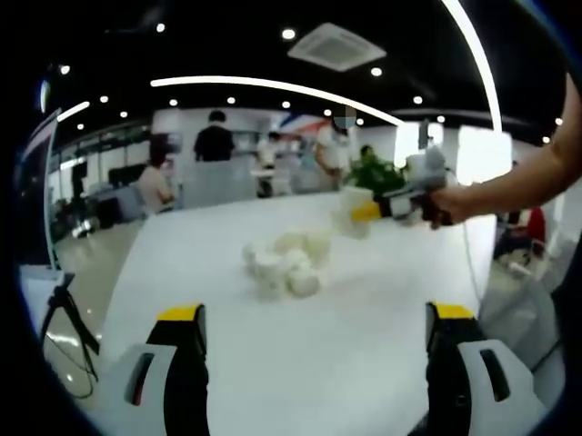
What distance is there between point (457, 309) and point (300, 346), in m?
Around 0.252 m.
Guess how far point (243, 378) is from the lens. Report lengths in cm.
Around 19.0 cm.
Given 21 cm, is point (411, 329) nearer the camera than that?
Nope.
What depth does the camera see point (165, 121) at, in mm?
Around 3243 mm.
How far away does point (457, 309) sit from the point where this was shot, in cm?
Around 7.6 cm.
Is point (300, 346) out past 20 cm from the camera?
Yep.
